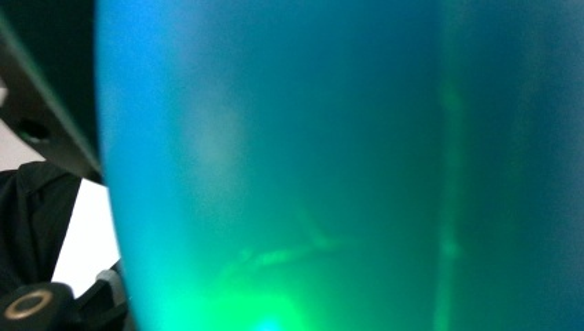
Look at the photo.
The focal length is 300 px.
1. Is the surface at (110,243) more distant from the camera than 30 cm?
no
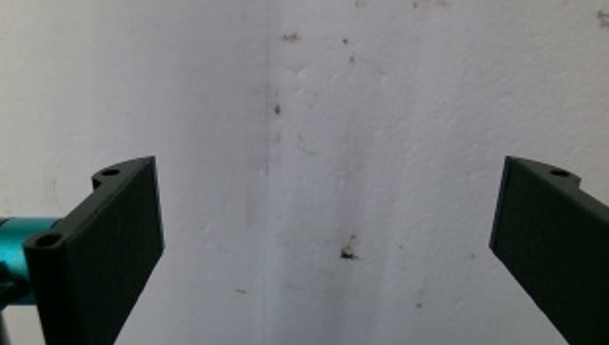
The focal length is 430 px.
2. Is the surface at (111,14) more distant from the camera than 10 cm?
yes
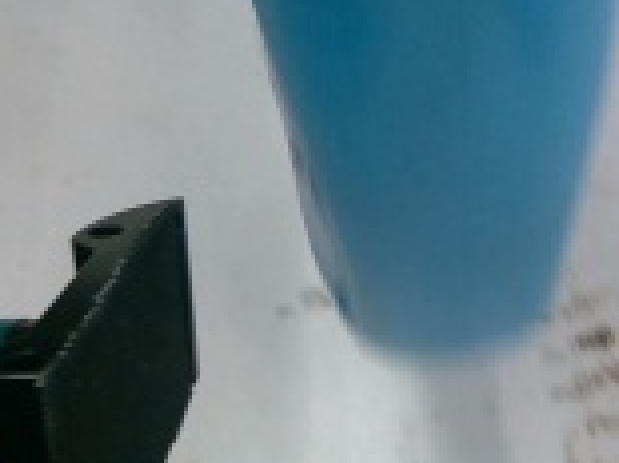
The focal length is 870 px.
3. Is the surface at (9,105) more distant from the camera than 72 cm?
no
